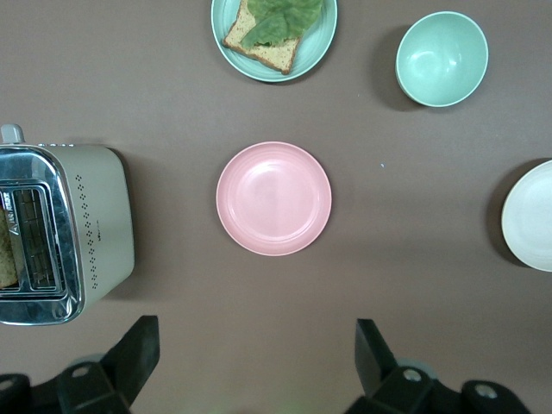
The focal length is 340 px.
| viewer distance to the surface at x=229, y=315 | 63.4 cm |
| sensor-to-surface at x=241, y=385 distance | 65.8 cm |
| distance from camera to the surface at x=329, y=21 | 52.7 cm |
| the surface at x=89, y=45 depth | 55.9 cm |
